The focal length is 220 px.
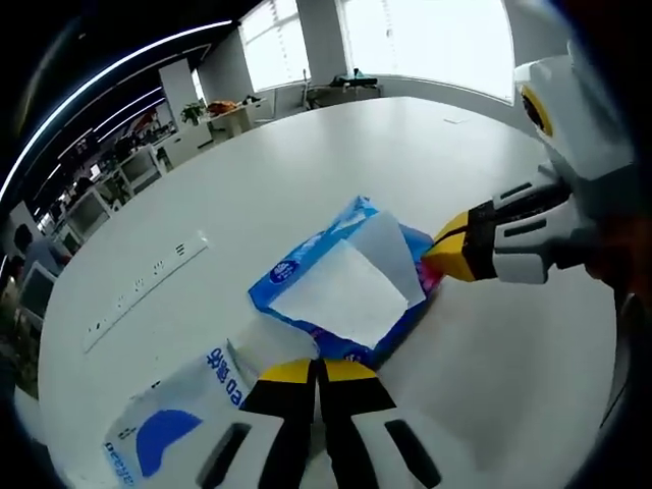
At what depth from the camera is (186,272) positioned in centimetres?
23.1

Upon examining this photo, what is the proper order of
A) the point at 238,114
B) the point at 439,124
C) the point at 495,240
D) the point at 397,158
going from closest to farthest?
the point at 495,240 → the point at 397,158 → the point at 439,124 → the point at 238,114

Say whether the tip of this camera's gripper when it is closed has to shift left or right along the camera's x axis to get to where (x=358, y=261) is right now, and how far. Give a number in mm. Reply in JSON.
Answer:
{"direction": "right", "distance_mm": 22}

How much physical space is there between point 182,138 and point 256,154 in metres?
2.656

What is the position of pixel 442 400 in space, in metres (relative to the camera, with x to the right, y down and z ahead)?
(0.085, 0.103, 0.113)

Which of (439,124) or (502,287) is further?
(439,124)

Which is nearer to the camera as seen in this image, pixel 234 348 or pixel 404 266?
pixel 404 266

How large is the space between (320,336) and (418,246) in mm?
94

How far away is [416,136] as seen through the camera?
469mm

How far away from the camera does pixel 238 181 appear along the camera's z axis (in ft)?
1.250

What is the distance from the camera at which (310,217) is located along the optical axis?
0.881 feet

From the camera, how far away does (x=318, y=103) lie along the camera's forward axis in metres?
1.996

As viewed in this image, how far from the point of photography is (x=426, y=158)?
363mm

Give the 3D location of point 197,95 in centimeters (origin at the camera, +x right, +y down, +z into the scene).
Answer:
(-322.8, -414.0, 358.5)

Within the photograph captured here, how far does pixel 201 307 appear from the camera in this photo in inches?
7.63

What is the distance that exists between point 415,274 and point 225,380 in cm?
16.0

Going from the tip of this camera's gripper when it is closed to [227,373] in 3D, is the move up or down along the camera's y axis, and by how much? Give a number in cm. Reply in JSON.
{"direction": "down", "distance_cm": 3.9}

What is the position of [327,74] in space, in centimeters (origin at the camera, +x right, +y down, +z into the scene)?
(4.7, -237.6, 205.3)

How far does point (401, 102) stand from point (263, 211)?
1175 mm

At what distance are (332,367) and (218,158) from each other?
0.654m

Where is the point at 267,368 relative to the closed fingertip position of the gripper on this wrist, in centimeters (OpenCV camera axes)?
(-4.1, 3.5, 2.4)

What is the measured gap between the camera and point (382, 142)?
0.438 m

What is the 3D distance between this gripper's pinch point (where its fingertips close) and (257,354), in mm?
67

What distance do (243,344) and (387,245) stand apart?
138 millimetres

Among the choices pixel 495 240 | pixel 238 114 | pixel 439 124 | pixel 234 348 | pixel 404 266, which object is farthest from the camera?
pixel 238 114

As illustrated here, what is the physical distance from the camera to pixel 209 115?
7.623 ft

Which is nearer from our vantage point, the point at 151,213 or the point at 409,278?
the point at 409,278
